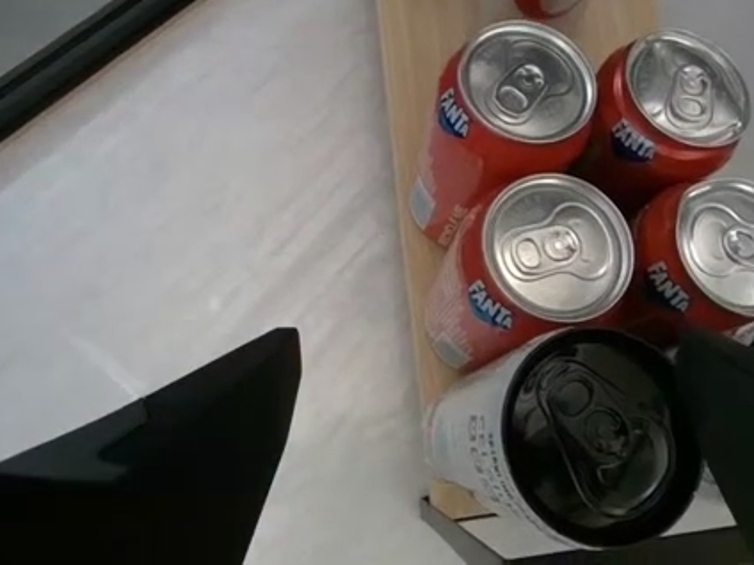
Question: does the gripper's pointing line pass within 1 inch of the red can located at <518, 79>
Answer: no

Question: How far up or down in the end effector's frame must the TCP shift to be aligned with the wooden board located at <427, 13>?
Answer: 7.3 centimetres up

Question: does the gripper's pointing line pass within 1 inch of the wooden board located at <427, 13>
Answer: no

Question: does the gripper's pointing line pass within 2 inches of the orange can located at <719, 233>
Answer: no

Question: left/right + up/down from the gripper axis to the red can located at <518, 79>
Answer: 2.3 centimetres right / 4.2 centimetres up

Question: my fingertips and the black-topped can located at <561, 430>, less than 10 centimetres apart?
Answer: yes

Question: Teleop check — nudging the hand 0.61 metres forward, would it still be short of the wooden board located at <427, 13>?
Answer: no

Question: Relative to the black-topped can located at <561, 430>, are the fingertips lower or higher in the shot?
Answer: higher

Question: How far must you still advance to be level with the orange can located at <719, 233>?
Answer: 10.2 centimetres

